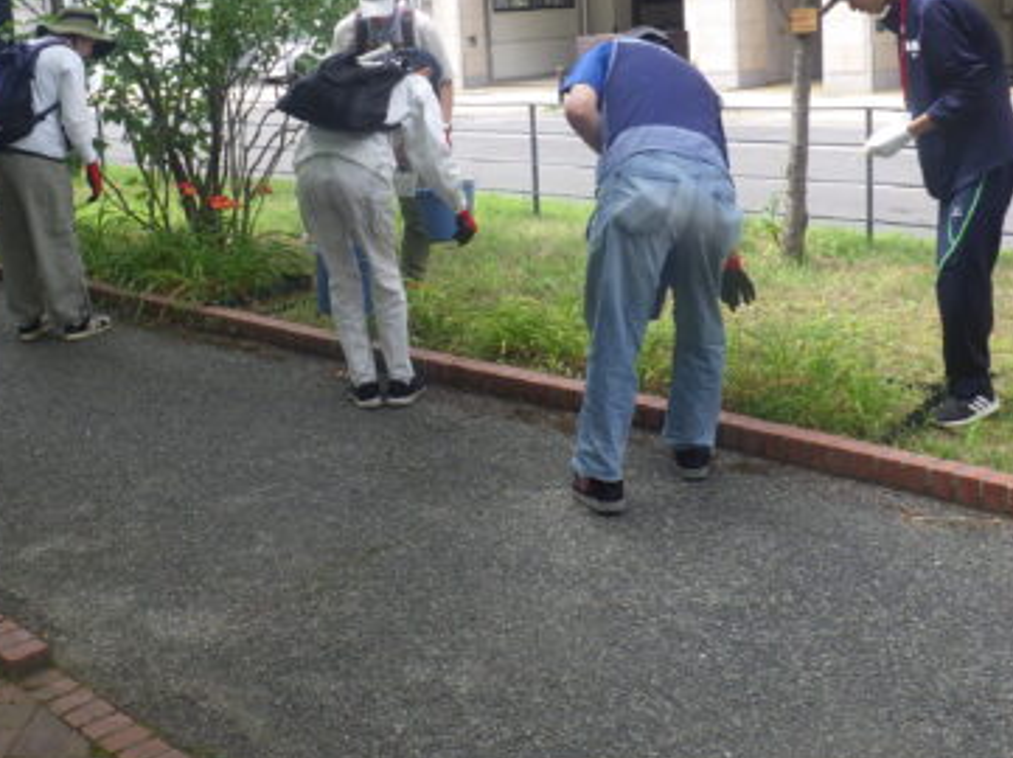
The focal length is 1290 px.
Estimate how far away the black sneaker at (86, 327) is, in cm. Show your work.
Opposite edges: (63, 339), (109, 317)
Physical size across the line of sight: about 25.5 cm
Size in the image = sqrt((109 - 63)^2 + (339 - 317)^2) = 51 px
Distance = focal length * physical size / size in the image = 1290 * 25.5 / 51 = 645.0 cm
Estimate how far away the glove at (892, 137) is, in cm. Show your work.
Opposite edges: (865, 152), (911, 129)
Physical size across the line of sight: about 16.4 cm
Size in the image = sqrt((911 - 865)^2 + (152 - 129)^2) = 51 px
Distance = focal length * physical size / size in the image = 1290 * 16.4 / 51 = 414.8 cm
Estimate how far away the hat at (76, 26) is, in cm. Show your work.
Opposite edges: (41, 24), (114, 39)
Physical size across the line of sight: about 37.2 cm
Size in the image = sqrt((114 - 41)^2 + (39 - 24)^2) = 75 px
Distance = focal length * physical size / size in the image = 1290 * 37.2 / 75 = 639.8 cm
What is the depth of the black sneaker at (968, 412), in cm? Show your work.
Opposite edges: (930, 416), (999, 409)
Physical size across the line of sight: about 22.3 cm
Size in the image = sqrt((999 - 930)^2 + (416 - 409)^2) = 69 px
Distance = focal length * physical size / size in the image = 1290 * 22.3 / 69 = 416.9 cm
